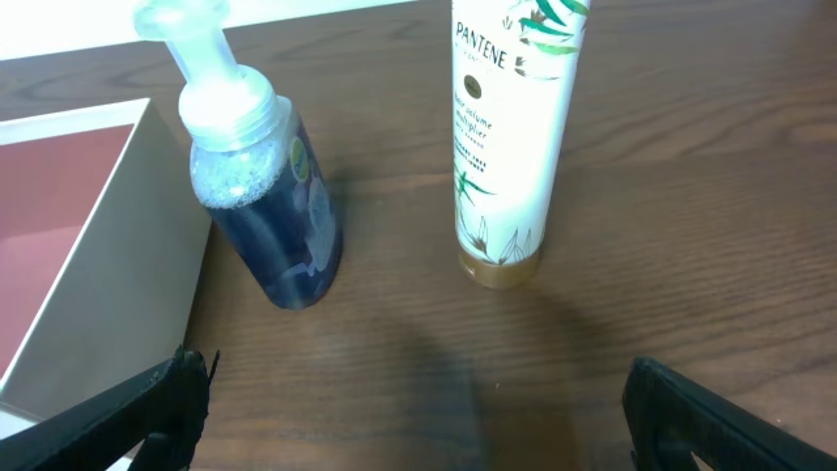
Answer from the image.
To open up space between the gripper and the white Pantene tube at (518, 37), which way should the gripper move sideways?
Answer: Left
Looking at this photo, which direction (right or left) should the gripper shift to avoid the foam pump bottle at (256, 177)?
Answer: Right
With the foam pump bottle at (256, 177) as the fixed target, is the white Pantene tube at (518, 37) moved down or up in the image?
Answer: Down
